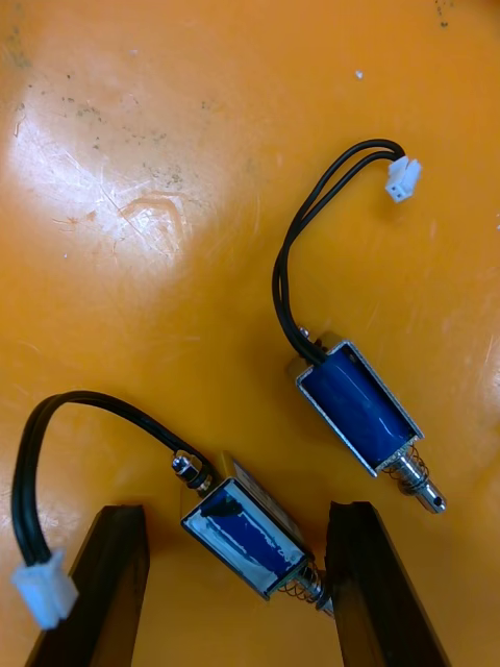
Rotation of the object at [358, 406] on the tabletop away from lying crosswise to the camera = 52°
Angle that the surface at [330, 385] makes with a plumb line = 82°
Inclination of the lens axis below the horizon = 81°
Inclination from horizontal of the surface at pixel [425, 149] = 0°
